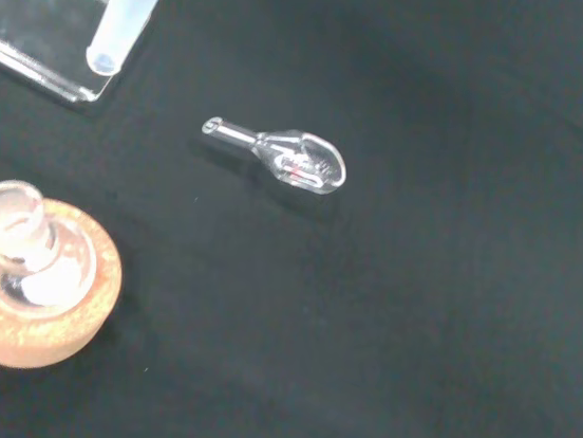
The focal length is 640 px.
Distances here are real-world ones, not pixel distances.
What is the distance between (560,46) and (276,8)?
0.401 meters

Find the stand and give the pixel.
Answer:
[21, 41]

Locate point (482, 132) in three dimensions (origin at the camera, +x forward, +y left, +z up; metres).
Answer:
(0.606, -0.179, 0.081)

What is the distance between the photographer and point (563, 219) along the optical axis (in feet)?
1.983

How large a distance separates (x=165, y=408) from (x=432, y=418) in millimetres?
182

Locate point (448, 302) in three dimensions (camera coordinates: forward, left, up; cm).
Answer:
(48.2, -11.7, -6.2)

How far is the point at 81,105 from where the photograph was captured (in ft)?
1.341

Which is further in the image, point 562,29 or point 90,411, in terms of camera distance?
point 562,29

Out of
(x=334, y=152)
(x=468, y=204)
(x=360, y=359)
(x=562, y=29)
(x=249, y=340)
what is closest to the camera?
(x=249, y=340)

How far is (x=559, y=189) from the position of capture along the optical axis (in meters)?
0.624

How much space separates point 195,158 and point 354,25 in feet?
0.786

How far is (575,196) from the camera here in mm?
632

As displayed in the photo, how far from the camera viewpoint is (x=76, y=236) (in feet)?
1.052

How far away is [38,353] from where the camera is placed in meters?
0.307

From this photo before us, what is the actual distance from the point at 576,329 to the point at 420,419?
0.196m

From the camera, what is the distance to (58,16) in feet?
1.414

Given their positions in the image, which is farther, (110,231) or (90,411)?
(110,231)

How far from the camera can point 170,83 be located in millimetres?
452
